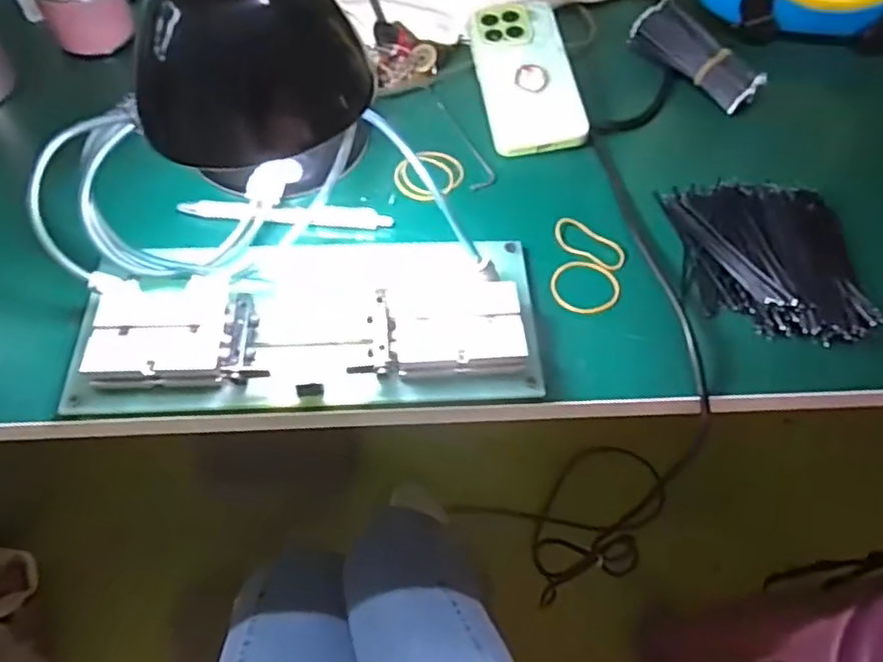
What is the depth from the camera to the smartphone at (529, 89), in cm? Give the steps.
Edges: (506, 2), (543, 153)
True size across the line of sight ≈ 12.7 cm
Size in the image = sqrt((543 - 506)^2 + (153 - 2)^2) = 155 px
Focal length ≈ 660 px
Distance = focal length * true size / size in the image = 660 * 12.7 / 155 = 54.1 cm
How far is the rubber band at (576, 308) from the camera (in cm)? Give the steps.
Edges: (549, 287), (620, 287)
True size across the line of sight ≈ 4.9 cm
Size in the image = 620 - 549 = 71 px
Distance = focal length * true size / size in the image = 660 * 4.9 / 71 = 45.5 cm
